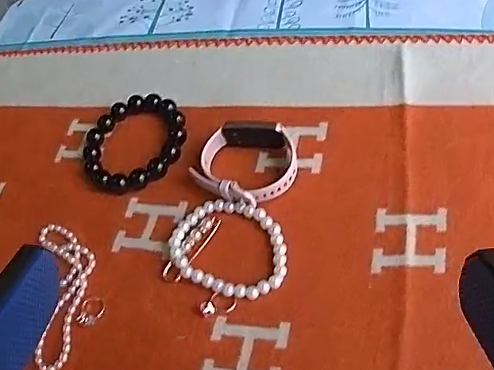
Q1. Say someone nudges the jewelry at [110, 181] straight away from the middle of the picture. Would it slide left or right?
A1. Left

Q2. If every pixel's y were replaced by height minus y, which side would the jewelry at [110, 181] land on, left or right?
A2. Left

